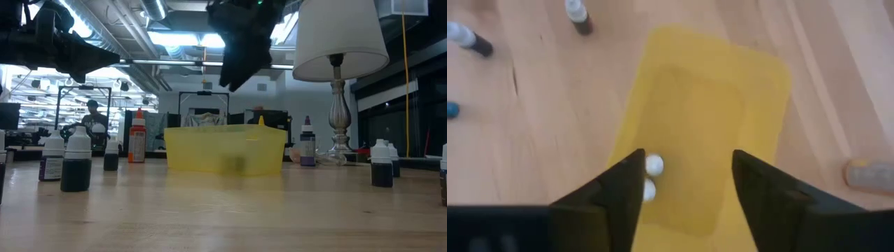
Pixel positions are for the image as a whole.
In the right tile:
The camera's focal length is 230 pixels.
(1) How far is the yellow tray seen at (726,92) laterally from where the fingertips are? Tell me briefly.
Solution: 0.050 metres to the right.
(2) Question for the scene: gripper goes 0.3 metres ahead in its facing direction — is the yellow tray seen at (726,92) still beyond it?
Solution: no
